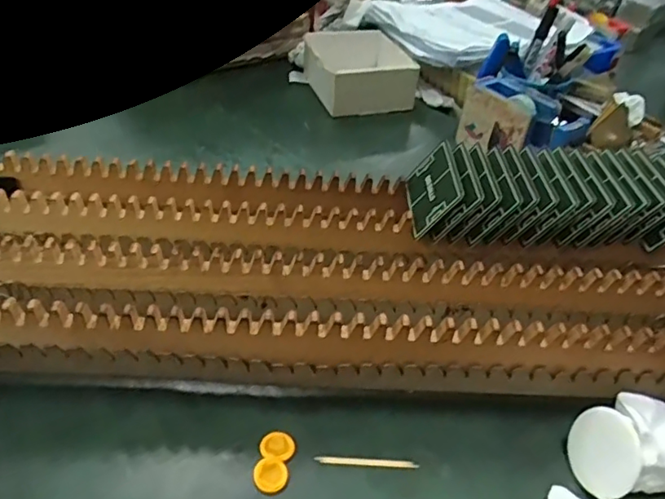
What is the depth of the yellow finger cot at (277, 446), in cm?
35.8
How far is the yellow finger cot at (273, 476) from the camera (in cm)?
34.3
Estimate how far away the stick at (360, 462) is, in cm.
35.6
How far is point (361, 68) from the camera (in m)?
0.717
